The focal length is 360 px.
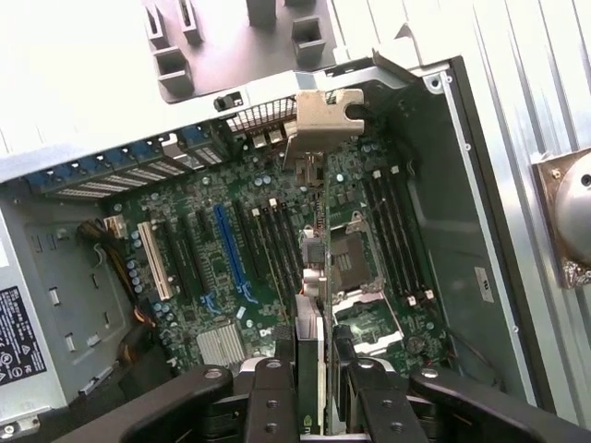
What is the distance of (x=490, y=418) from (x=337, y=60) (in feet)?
0.813

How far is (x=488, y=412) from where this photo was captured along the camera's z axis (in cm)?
8.4

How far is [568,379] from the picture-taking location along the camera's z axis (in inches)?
17.93

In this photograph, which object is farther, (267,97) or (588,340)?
(588,340)

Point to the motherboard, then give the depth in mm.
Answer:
(276,232), 399 mm

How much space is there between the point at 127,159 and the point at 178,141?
0.138ft

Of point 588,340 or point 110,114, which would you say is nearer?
point 110,114

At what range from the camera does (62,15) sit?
40.6 cm

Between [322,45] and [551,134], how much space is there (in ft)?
0.991

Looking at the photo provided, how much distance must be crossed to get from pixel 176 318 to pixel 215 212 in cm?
12.5

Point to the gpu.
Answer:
[314, 323]

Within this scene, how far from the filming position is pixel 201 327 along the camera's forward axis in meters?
0.400

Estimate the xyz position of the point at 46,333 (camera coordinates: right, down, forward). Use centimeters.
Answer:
(-17.7, 7.7, 25.7)

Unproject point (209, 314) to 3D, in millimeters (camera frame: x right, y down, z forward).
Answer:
(-94, 97, 400)

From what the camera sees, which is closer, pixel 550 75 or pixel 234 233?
pixel 234 233

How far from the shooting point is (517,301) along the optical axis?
264 millimetres

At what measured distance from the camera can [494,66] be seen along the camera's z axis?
431mm

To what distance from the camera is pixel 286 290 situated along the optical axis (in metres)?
0.401

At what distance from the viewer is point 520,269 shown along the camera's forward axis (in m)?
0.264
